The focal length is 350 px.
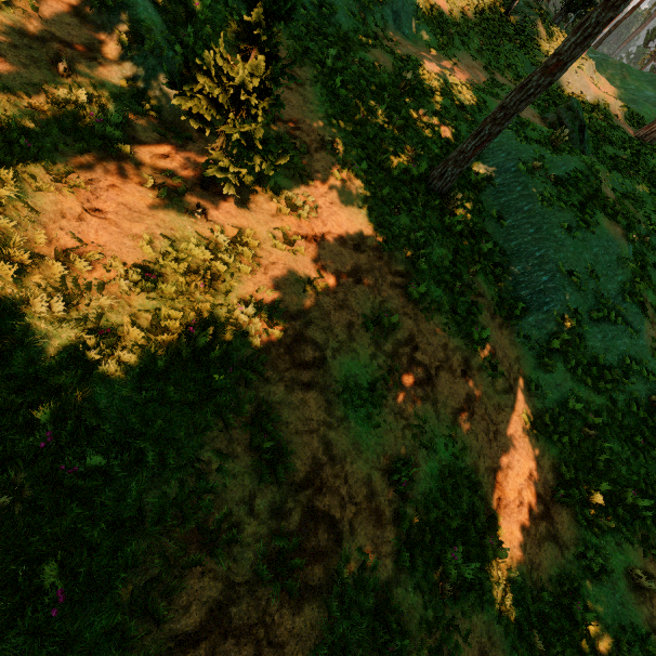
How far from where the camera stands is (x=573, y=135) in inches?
700

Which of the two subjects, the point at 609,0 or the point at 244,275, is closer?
the point at 244,275

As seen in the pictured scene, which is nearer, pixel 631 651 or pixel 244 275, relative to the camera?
pixel 244 275

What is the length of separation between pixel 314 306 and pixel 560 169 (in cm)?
1230

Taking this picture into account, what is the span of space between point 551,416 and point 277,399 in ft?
26.7

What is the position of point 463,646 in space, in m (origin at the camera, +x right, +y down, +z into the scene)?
(2.22, 5.23, 5.61)

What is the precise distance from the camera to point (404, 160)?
37.4ft

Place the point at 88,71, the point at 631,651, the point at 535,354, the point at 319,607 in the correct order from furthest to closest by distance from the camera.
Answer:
the point at 535,354
the point at 631,651
the point at 88,71
the point at 319,607

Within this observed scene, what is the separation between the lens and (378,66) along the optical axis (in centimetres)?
1281

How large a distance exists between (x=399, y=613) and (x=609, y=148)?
26.2 m

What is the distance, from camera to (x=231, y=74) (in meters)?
4.95

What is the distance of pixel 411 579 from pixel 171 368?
5.16 metres

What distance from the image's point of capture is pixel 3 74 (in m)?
5.31

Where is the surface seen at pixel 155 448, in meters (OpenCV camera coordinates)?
(-2.18, 1.53, 4.31)

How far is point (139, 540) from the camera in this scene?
150 inches

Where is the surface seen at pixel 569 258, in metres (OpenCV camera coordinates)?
(7.93, -2.28, 11.56)

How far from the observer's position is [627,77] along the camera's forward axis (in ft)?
118

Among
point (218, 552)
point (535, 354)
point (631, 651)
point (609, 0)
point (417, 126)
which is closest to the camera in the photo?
point (218, 552)

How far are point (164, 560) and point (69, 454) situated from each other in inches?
63.9

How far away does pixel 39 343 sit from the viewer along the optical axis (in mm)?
4235

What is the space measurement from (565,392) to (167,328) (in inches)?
424

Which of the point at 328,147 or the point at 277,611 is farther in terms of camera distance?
the point at 328,147

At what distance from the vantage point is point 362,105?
11502mm
